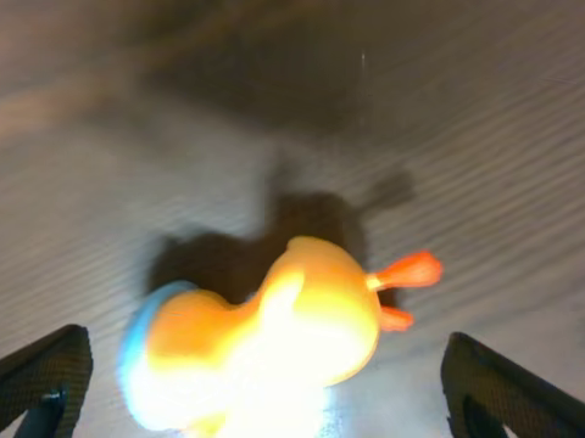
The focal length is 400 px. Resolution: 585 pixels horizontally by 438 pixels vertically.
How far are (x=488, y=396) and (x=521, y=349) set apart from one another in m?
0.15

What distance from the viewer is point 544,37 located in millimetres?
170

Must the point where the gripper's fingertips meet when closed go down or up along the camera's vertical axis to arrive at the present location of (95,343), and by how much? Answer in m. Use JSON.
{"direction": "down", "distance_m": 0.024}

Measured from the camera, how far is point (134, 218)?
167 millimetres

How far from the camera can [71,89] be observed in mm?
154

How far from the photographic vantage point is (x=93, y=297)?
17.3cm

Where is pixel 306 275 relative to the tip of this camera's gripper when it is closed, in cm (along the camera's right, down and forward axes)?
(1.2, -1.5, 4.1)

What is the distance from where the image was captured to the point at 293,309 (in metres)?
0.13

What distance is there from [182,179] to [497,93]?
138 mm

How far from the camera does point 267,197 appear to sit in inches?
6.76

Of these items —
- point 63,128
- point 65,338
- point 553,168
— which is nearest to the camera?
point 65,338

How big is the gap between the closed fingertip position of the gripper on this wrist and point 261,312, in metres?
0.04

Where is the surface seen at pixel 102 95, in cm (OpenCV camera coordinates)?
(-7.8, -5.1, 15.6)

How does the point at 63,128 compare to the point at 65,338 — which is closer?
the point at 65,338

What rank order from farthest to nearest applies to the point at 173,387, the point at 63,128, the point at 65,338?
the point at 63,128, the point at 173,387, the point at 65,338

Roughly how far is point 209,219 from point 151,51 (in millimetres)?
73

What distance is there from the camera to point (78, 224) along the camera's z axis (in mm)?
165

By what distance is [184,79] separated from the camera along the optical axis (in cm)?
15.8

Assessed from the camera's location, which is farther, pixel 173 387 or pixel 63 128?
pixel 63 128

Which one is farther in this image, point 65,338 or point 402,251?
point 402,251

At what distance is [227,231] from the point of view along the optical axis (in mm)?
173

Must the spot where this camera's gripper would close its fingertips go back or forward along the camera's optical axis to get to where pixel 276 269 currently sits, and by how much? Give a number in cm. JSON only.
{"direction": "forward", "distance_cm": 4.4}

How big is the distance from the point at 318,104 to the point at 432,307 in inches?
4.22

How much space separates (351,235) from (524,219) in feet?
0.26

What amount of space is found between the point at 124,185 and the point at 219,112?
51 mm

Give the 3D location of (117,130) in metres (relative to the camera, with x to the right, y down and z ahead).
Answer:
(-0.073, -0.037, 0.159)

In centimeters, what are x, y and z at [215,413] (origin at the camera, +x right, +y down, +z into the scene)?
(-2.8, 7.1, 14.1)
